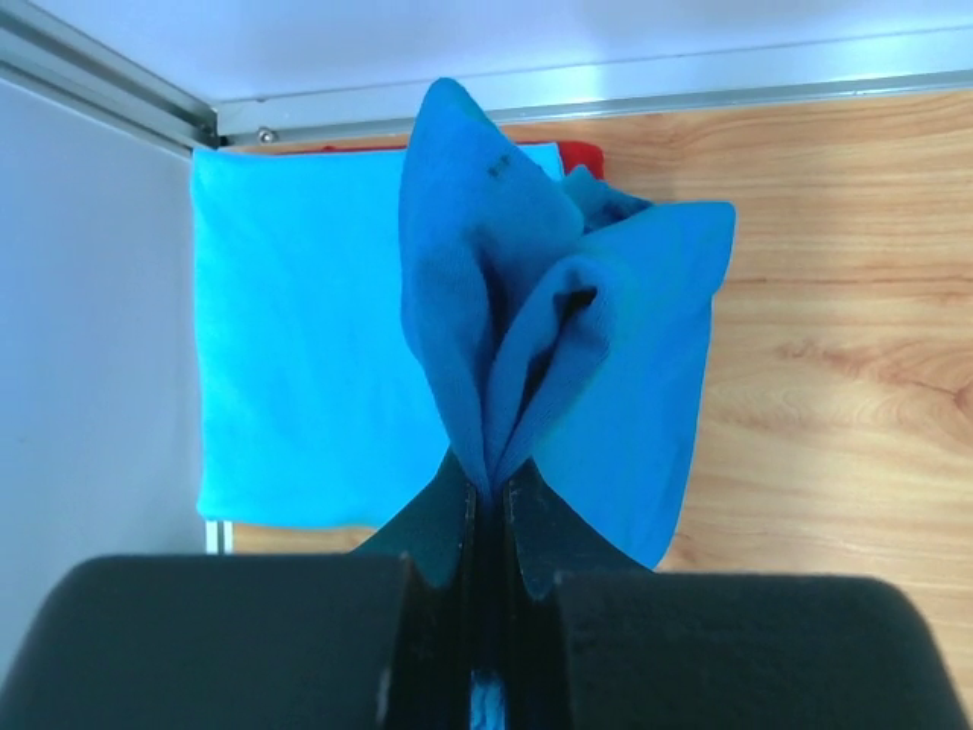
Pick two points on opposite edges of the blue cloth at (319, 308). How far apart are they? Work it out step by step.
Physical size: about 20.7 cm
Endpoints: (316, 156), (325, 527)
Apparent size = sqrt((325 - 316)^2 + (527 - 156)^2) = 371 px
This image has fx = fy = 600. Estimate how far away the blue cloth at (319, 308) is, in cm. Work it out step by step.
Distance from the camera = focal length * physical size / apparent size = 600 * 20.7 / 371 = 33.5 cm
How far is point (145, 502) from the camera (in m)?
0.397
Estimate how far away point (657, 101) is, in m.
0.327
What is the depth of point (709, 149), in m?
0.320
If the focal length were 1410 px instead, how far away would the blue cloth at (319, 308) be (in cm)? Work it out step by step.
Distance from the camera = focal length * physical size / apparent size = 1410 * 20.7 / 371 = 78.7 cm
